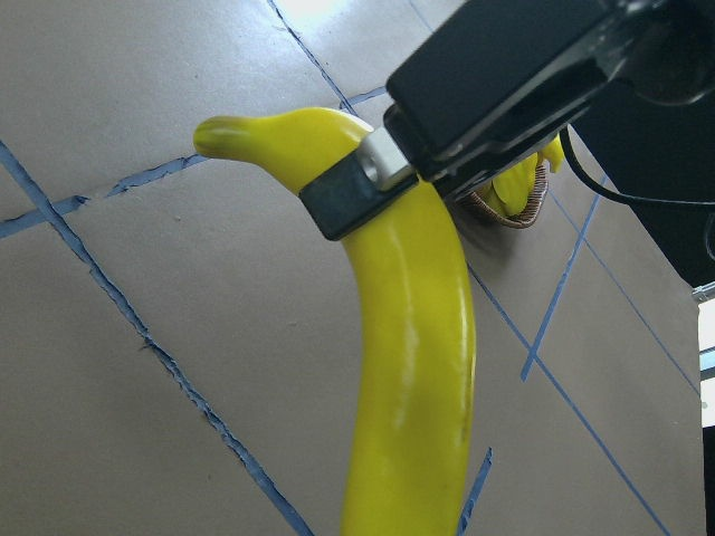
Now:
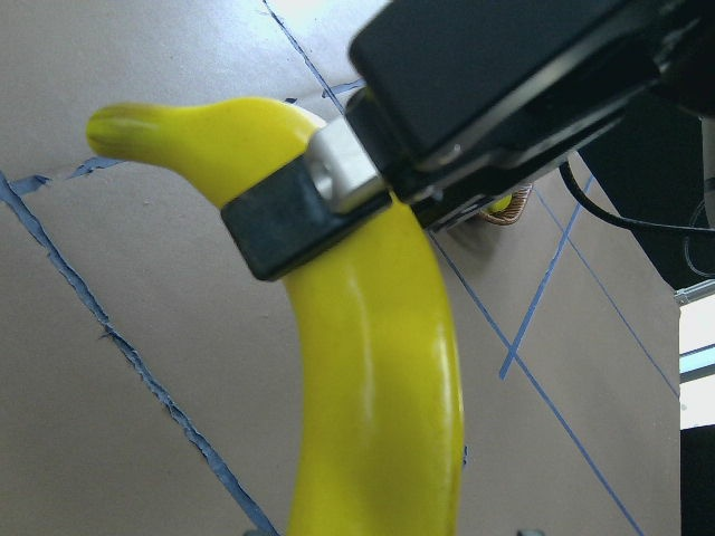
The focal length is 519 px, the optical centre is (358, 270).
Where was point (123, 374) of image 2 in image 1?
[163, 383]
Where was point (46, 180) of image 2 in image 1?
[85, 199]
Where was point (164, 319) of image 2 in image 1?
[199, 330]
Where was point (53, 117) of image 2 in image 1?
[89, 139]
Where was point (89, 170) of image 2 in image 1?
[124, 188]
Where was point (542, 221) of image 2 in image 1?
[557, 223]
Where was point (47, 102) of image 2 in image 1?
[83, 124]
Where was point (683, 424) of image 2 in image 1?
[704, 422]
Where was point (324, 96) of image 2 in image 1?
[341, 107]
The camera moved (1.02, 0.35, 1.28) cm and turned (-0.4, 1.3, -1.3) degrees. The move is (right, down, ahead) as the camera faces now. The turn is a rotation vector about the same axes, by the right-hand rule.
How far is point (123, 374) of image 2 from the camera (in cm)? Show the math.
In image 1: (163, 383)
Lens distortion: small
Without the rotation = (163, 383) rotated by (0.4, -1.3, 1.3) degrees = (147, 376)
Shift in x = 147 - 123 = 24 px
Pixels from centre = 147 - 358 = -211 px
Depth = (focal length · move right - pixels from centre · move ahead) / shift = (519 · 1.02 - (-211) · 1.28) / 24 = (529.38 - (-270.08)) / 24 = 799.46 / 24 = 33.3 cm
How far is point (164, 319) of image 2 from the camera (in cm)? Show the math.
In image 1: (199, 330)
Lens distortion: small
Without the rotation = (199, 330) rotated by (0.4, -1.3, 1.3) degrees = (185, 323)
Shift in x = 185 - 164 = 21 px
Pixels from centre = 185 - 358 = -173 px
Depth = (focal length · move right - pixels from centre · move ahead) / shift = (519 · 1.02 - (-173) · 1.28) / 21 = (529.38 - (-221.44)) / 21 = 750.82 / 21 = 35.8 cm
